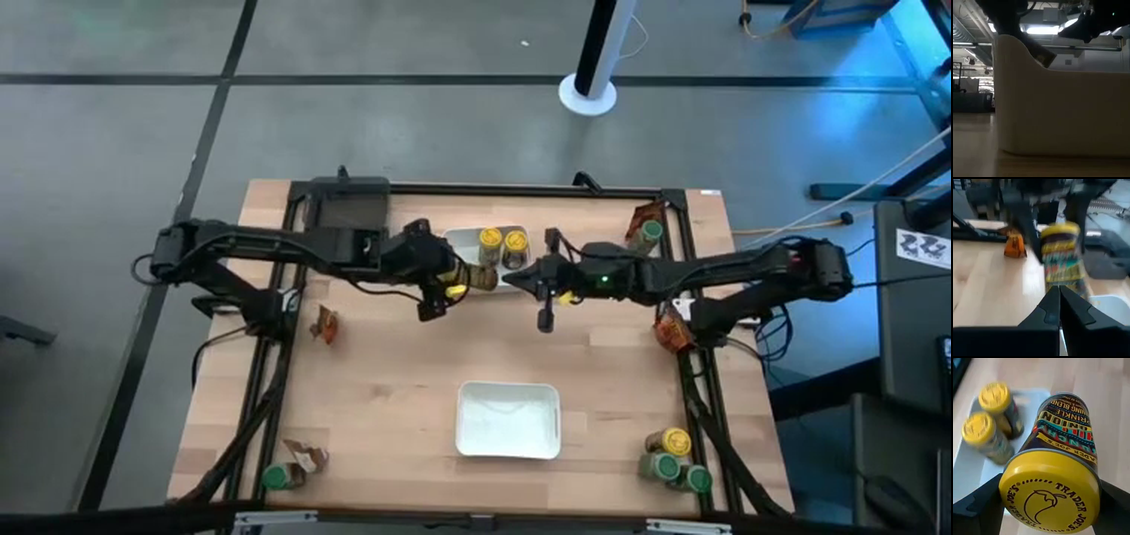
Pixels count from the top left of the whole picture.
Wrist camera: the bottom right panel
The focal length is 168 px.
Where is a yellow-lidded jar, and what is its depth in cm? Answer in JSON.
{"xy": [1056, 470], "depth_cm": 6.5}
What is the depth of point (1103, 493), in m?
0.078
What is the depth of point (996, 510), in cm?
8.1
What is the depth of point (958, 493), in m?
0.258
